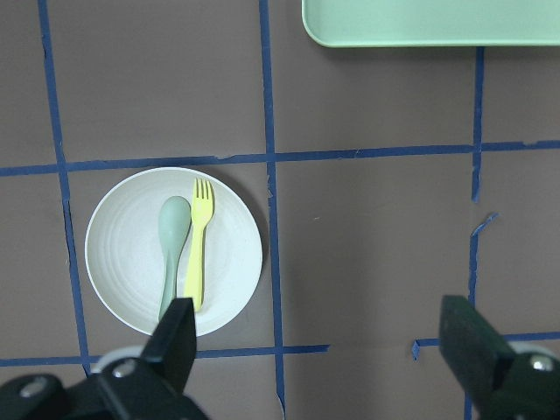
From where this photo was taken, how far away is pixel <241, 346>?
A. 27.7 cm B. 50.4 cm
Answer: B
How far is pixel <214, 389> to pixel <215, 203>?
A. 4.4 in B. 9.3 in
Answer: B
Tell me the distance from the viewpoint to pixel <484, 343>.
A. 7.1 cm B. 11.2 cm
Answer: B
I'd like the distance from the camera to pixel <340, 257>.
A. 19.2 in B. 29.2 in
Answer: A
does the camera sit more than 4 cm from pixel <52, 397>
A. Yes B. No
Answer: A
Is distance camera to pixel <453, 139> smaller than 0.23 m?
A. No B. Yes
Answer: A
